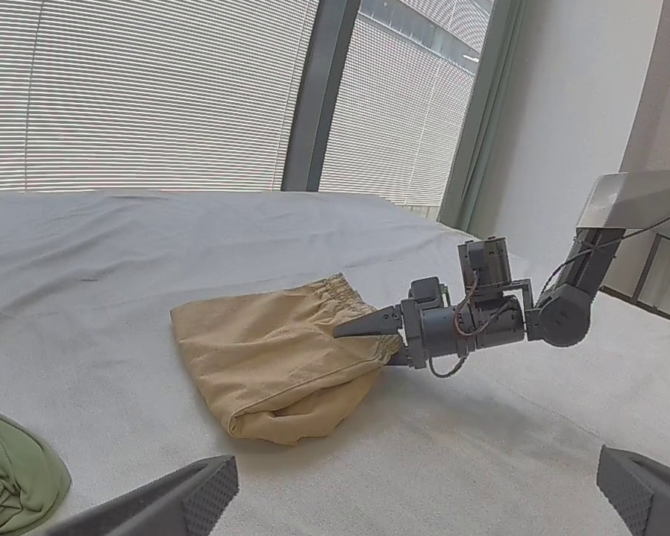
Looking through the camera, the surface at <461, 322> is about 41.0 cm away.
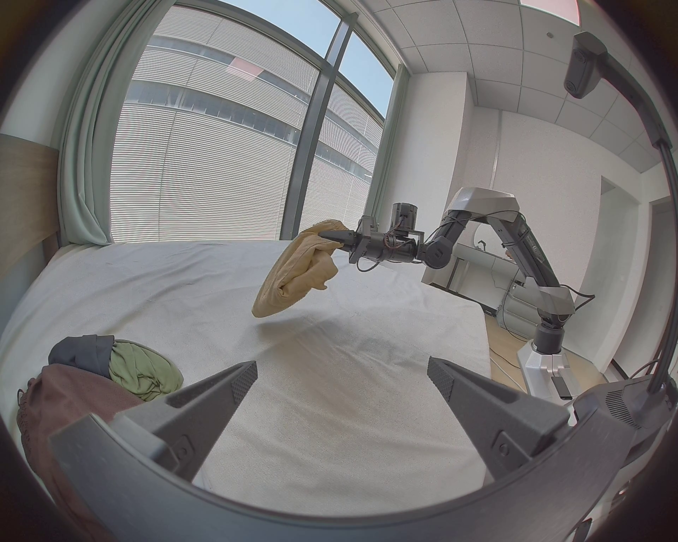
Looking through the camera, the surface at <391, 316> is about 62.4 cm away.
